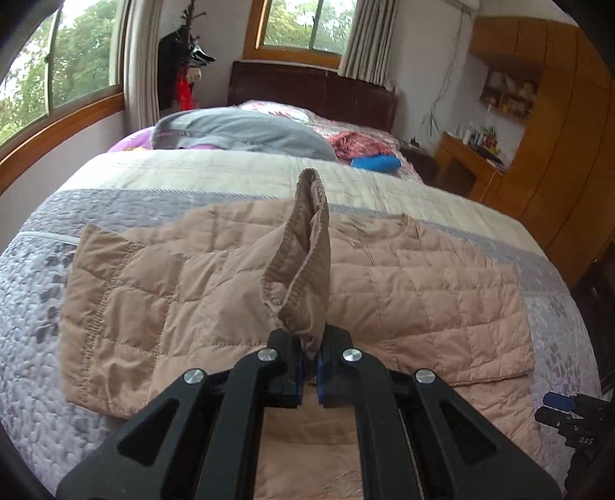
Prompt: the camera and the tan quilted jacket seen at (404,292) more than 100 mm apart?
A. No
B. Yes
Response: B

Prompt: the camera and the grey pillow seen at (246,135) more than 450 mm apart?
A. No
B. Yes
Response: B

Prompt: the camera and the dark headboard seen at (311,92) more than 4000 mm apart?
A. No
B. Yes
Response: A

Prompt: the camera and the spot at pixel (408,322) more than 110 mm apart?
A. Yes
B. No
Response: A

Prompt: the camera and the spot at pixel (477,189) more than 960 mm apart?
A. No
B. Yes
Response: B

